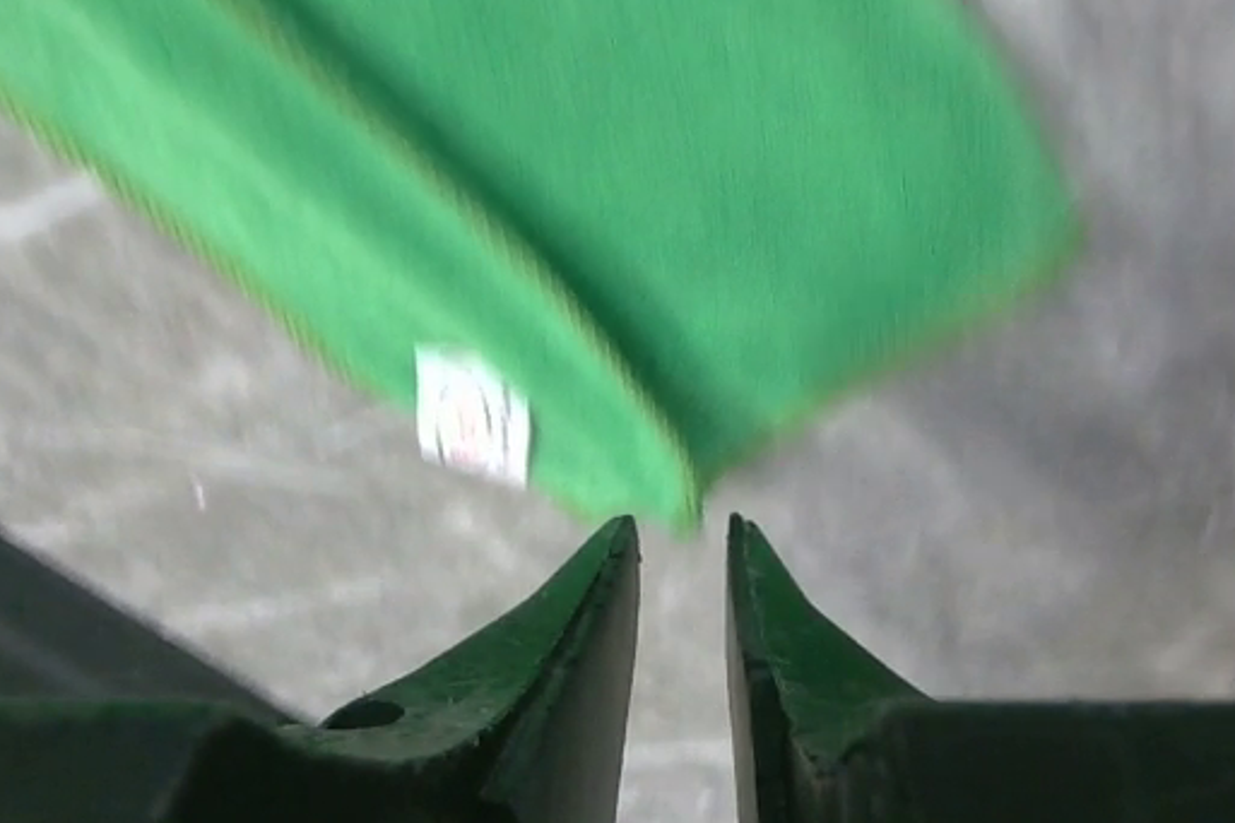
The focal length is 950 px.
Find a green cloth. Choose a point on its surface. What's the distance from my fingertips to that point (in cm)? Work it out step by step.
Where the fingertips would meet: at (678, 541), depth ≈ 14.9 cm
Green cloth: at (627, 126), depth ≈ 17.5 cm
Ahead = object depth − fingertip depth = 17.5 − 14.9 = 2.6 cm
Right of the fingertips ≈ -1.0 cm
Down from the fingertips ≈ -7.3 cm
Total distance = √(ahead² + right² + down²) = √(2.6² + (-1.0)² + (-7.3)²) = 7.8 cm
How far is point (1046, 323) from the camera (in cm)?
18.5
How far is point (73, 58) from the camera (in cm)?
18.6
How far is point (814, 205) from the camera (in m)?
0.176
